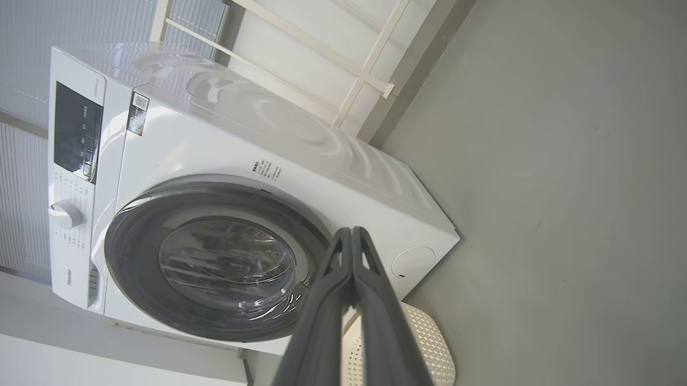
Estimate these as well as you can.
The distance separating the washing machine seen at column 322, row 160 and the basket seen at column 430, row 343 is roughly thirty-nine centimetres.
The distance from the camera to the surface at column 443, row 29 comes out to one hundred three centimetres.
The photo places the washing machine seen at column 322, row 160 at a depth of fifty-three centimetres.
